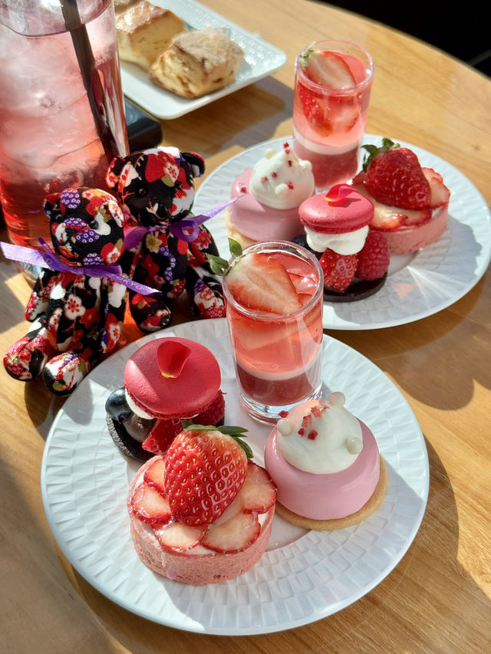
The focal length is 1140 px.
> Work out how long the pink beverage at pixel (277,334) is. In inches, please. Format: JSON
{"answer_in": 4}
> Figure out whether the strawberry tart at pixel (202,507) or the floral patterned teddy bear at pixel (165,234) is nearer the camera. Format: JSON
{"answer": "strawberry tart"}
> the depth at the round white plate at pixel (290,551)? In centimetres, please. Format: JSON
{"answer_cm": 56}
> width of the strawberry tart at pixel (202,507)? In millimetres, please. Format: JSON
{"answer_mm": 75}
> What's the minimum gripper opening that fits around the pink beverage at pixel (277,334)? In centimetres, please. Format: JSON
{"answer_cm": 5}
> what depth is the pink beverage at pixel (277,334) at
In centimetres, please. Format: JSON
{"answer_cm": 58}
